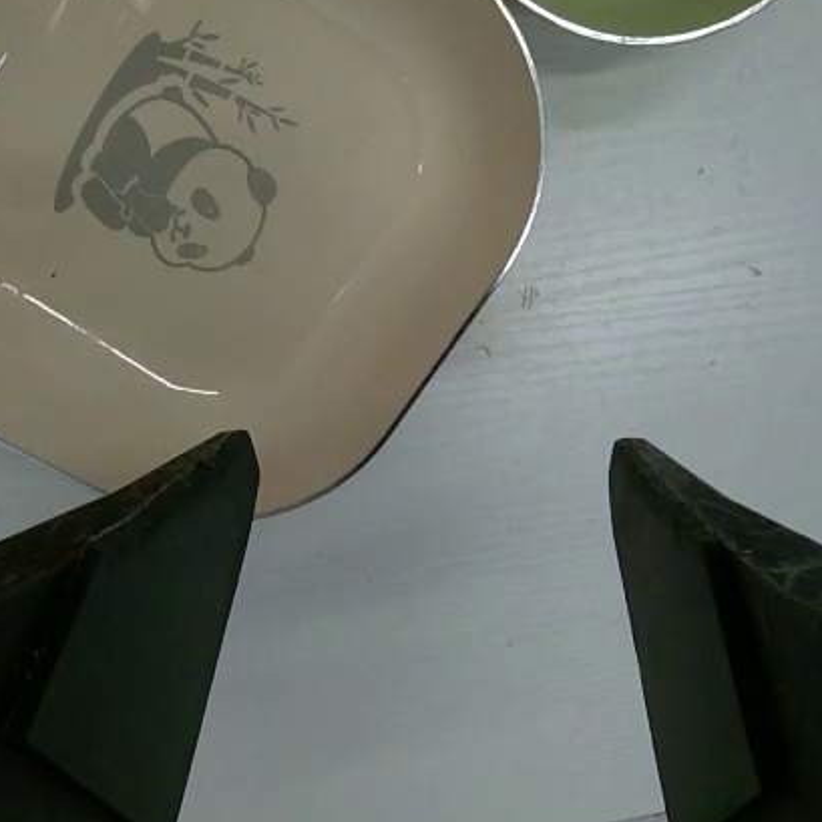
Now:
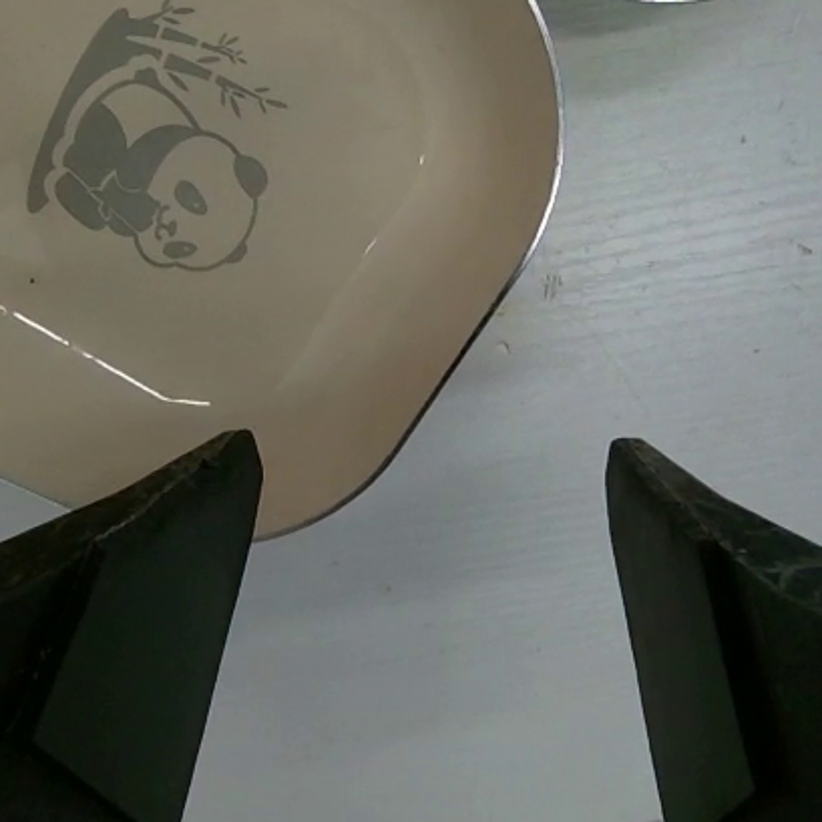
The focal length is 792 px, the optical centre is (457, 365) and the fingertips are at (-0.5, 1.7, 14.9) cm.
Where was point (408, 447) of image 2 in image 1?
[394, 439]
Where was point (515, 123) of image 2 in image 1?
[502, 145]
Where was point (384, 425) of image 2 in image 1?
[373, 415]
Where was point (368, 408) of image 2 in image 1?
[360, 399]
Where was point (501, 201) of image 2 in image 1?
[487, 214]
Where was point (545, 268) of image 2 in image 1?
[523, 280]
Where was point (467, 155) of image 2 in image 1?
[457, 174]
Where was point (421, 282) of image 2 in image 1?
[411, 286]
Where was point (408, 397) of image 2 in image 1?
[396, 392]
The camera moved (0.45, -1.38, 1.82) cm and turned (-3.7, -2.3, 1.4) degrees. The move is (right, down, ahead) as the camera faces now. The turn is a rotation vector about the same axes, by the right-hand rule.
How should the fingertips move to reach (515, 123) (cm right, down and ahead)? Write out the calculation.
In image 1: (502, 145)
Lens distortion: small
With the camera's turn undone = (502, 145) rotated by (3.7, 2.3, -1.4) degrees = (529, 87)
Shift in y = 87 - 123 = -36 px
Pixels from centre = 87 - 365 = -278 px
Depth = (focal length * move down - pixels from centre * move ahead) / shift = (792 * (-1.38) - (-278) * 1.82) / (-36) = (-1092.96 - (-505.96)) / (-36) = -587 / (-36) = 16.3 cm
Right of the camera = (x - centre x) * depth / focal length = (515 - 457) * 16.3 / 792 = 1.2 cm
Down from the camera = (y - centre y) * depth / focal length = (123 - 365) * 16.3 / 792 = -5.0 cm
Offset = (right, down, depth) - fingertips = (1.2, -5.0, 16.3) - (-0.5, 1.7, 14.9) = (1.7, -6.7, 1.4) cm
If I closed now, would that point be between the fingertips? no
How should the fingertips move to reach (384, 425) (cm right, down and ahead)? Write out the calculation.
In image 1: (373, 415)
Lens distortion: small
With the camera's turn undone = (373, 415) rotated by (3.7, 2.3, -1.4) degrees = (406, 365)
Shift in y = 365 - 425 = -60 px
Pixels from centre = 365 - 365 = 0 px
Depth = (focal length * move down - pixels from centre * move ahead) / shift = (792 * (-1.38) - 0 * 1.82) / (-60) = (-1092.96 - 0) / (-60) = -1092.96 / (-60) = 18.2 cm
Right of the camera = (x - centre x) * depth / focal length = (384 - 457) * 18.2 / 792 = -1.7 cm
Down from the camera = (y - centre y) * depth / focal length = (425 - 365) * 18.2 / 792 = 1.4 cm
Offset = (right, down, depth) - fingertips = (-1.7, 1.4, 18.2) - (-0.5, 1.7, 14.9) = (-1.2, -0.3, 3.3) cm
If I closed now, would that point be between the fingertips? no
